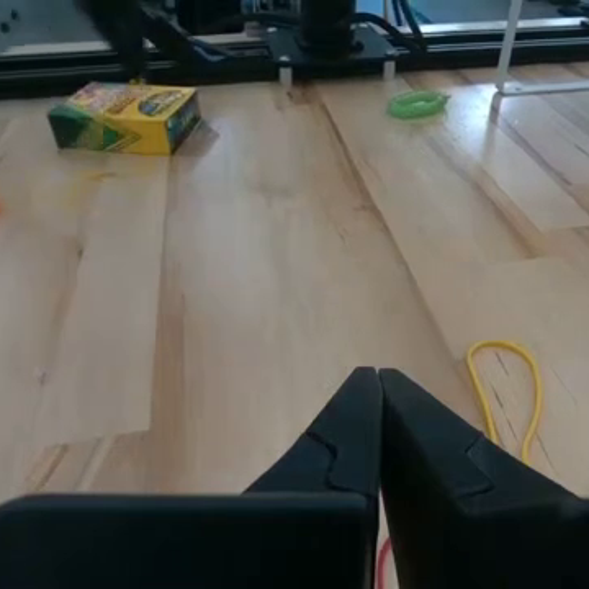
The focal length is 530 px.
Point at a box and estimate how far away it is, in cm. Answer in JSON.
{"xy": [118, 116], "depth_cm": 40.1}
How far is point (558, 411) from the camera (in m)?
0.227
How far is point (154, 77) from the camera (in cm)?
52.1
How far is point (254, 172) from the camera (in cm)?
39.1
